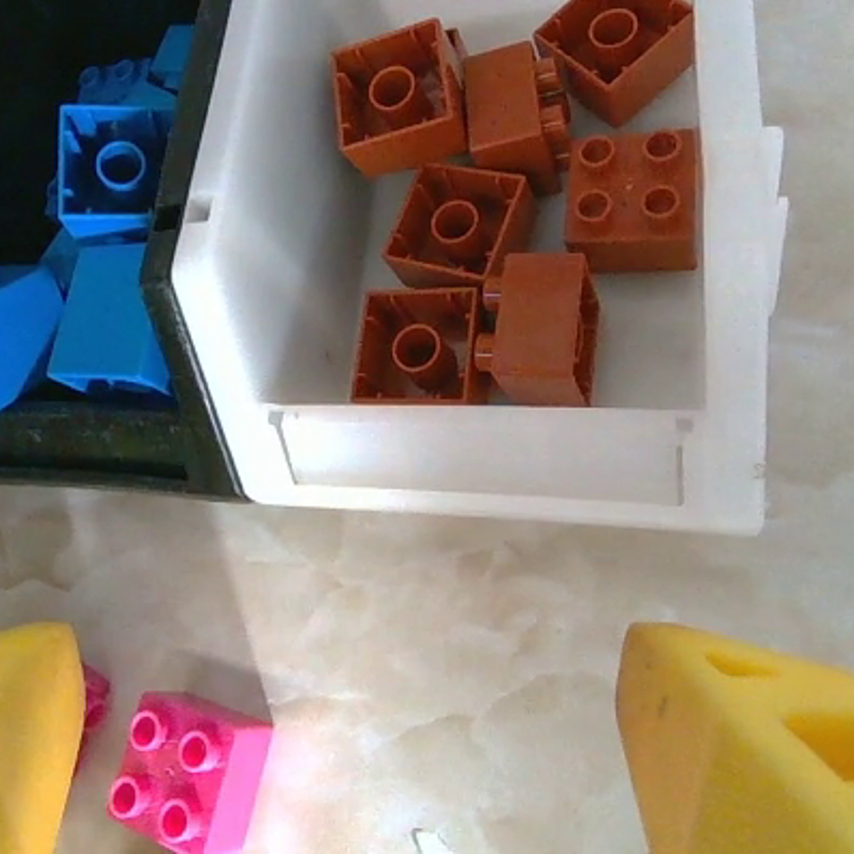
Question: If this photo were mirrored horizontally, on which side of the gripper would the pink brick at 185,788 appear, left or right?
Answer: right

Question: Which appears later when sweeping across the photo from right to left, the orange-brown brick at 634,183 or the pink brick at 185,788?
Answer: the pink brick

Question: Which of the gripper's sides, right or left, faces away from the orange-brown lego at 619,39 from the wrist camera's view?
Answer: left

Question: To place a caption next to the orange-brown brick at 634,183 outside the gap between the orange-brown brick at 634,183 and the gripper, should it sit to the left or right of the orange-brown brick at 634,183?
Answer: right

